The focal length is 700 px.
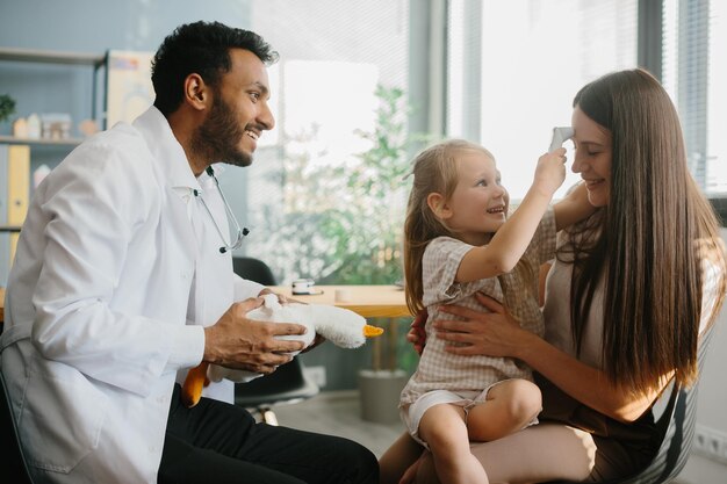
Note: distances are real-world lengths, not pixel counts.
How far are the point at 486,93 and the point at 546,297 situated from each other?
294cm

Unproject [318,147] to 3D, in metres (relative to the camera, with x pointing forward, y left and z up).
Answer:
(4.29, 0.27, 0.58)

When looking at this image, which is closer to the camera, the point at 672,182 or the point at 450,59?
the point at 672,182

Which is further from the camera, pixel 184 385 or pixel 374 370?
pixel 374 370

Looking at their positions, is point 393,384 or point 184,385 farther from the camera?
point 393,384

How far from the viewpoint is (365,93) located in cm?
445

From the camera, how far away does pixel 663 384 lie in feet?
4.23

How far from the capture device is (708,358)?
255 centimetres

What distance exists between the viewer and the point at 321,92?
4.33 m

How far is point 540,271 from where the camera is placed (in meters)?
1.66

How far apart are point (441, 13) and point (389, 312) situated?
311 centimetres

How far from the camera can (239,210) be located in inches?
166

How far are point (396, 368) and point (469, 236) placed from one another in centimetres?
256

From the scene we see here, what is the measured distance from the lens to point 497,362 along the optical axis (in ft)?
4.50

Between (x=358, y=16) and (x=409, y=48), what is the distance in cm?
41

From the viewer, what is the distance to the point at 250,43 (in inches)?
61.7

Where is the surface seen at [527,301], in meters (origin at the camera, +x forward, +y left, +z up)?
(1.48, -0.35, -0.13)

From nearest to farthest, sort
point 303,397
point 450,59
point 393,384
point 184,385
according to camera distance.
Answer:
point 184,385 < point 303,397 < point 393,384 < point 450,59

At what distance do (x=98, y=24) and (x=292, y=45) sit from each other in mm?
1121

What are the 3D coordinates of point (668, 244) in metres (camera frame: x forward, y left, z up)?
(1.27, -0.55, 0.00)

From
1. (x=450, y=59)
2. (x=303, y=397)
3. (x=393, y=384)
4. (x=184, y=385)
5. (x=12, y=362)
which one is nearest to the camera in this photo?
(x=12, y=362)

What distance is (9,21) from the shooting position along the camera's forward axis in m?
3.89

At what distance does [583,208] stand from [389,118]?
2.75 m
